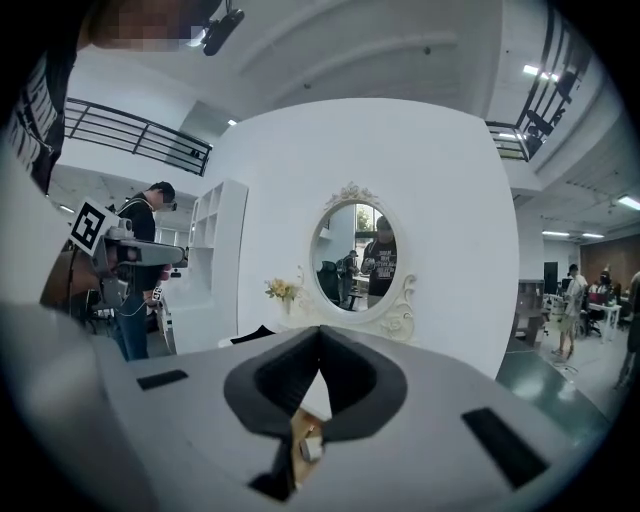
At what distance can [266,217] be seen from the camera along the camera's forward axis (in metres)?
1.09

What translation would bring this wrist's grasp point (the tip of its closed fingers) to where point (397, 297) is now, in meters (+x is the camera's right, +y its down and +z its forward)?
(0.340, 0.134, 0.490)

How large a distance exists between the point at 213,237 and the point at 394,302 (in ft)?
4.79

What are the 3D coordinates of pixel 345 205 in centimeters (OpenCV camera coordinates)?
(13.4, -25.9, 77.3)

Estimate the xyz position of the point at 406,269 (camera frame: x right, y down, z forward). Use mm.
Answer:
(368, 65, 591)

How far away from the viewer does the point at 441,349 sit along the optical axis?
472 mm

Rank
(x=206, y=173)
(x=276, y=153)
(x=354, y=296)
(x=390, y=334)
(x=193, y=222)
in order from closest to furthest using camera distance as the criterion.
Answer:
(x=390, y=334) < (x=354, y=296) < (x=276, y=153) < (x=193, y=222) < (x=206, y=173)

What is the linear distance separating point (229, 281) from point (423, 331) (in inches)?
56.43

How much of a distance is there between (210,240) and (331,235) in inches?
44.61

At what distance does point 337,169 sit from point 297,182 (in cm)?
29.5

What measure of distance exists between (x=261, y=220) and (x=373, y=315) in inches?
40.01

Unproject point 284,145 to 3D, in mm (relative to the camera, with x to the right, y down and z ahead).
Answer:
(-300, -914, 1092)

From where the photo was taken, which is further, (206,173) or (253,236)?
(206,173)

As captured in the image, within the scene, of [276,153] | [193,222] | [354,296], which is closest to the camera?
[354,296]

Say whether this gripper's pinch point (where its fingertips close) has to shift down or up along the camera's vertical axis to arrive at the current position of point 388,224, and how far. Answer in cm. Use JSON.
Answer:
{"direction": "up", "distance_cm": 19.0}

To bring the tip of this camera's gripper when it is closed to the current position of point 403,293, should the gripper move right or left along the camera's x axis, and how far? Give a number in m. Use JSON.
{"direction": "right", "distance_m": 0.362}

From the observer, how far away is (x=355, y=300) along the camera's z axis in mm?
717

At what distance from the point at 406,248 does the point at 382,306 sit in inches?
10.86

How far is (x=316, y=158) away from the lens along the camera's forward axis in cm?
89.3

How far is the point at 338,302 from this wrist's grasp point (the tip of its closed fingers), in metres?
0.69

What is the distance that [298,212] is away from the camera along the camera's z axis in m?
0.92

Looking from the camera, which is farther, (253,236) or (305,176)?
(253,236)

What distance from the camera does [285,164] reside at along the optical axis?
41.22 inches

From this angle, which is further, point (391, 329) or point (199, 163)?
point (199, 163)

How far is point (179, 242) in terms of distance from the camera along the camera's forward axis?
12.065 ft

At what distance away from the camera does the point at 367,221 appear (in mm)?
714

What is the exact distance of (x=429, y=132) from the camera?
55.5cm
